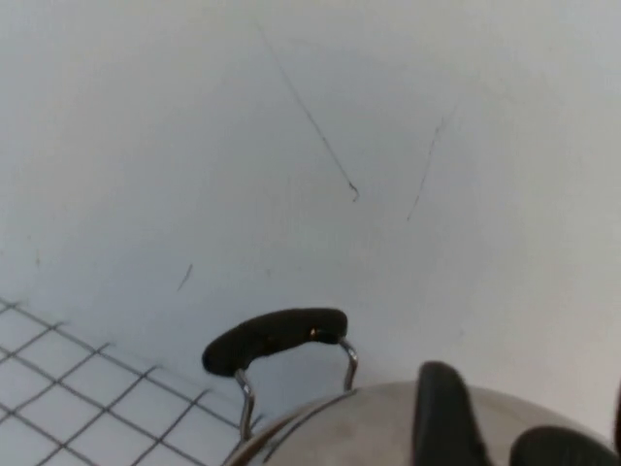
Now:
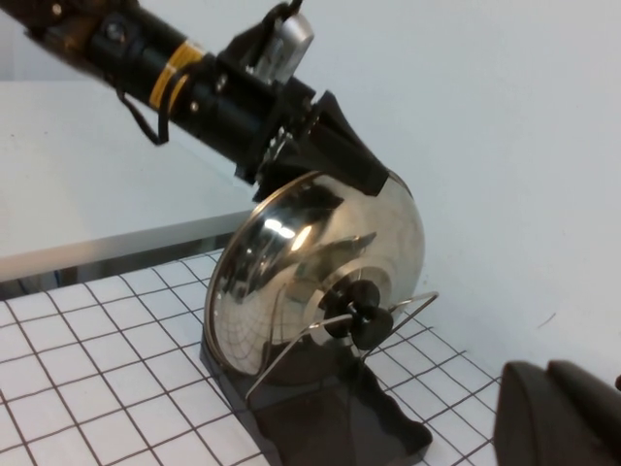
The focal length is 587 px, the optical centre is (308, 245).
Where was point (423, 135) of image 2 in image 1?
out of view
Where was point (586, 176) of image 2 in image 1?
[161, 66]
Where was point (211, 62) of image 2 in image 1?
moved
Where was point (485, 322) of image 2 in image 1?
[116, 302]
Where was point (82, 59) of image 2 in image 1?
moved
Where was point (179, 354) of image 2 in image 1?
out of view
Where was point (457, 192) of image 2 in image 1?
[25, 127]
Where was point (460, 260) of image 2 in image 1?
[61, 225]
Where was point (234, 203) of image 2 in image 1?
out of view
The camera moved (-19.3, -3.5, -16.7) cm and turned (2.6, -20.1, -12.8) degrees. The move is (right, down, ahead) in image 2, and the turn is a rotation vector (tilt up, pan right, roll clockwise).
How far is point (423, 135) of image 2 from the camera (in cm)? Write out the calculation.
Same point in image 1: out of view, so can't triangulate
Depth: about 68.5 cm
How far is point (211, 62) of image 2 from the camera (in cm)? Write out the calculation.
Same point in image 1: it moved, so can't triangulate
Depth: about 36.1 cm
